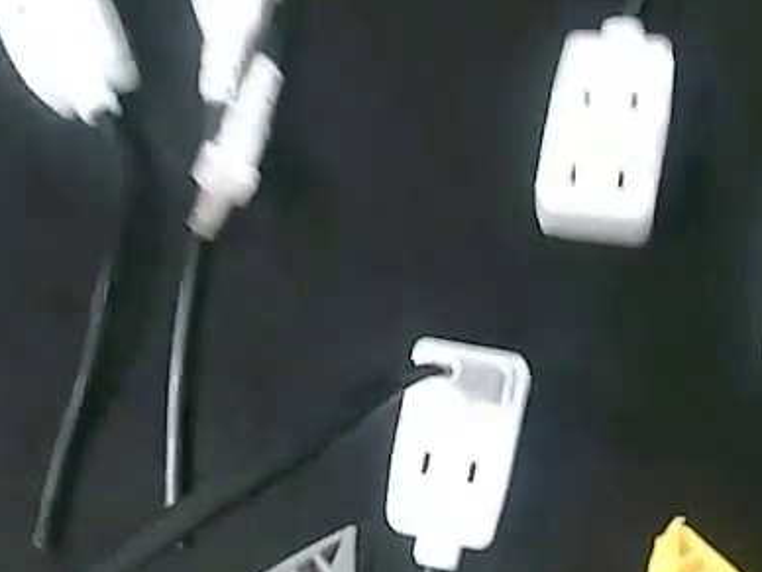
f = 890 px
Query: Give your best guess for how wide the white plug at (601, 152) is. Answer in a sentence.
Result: The white plug at (601, 152) measures 28mm across.
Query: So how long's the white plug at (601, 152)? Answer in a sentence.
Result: Lengthwise, the white plug at (601, 152) comes in at around 52mm.
